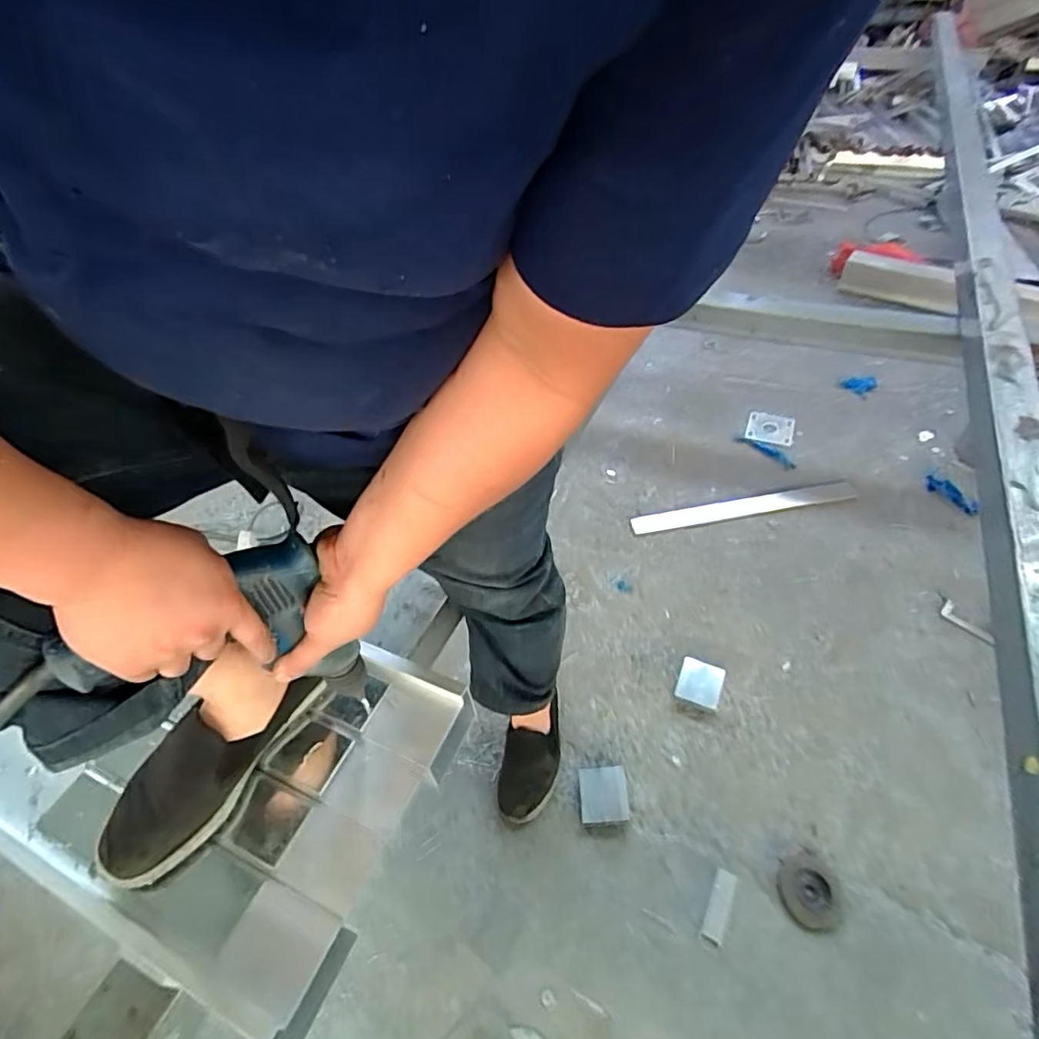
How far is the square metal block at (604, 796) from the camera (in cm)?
104.8
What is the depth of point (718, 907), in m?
0.92
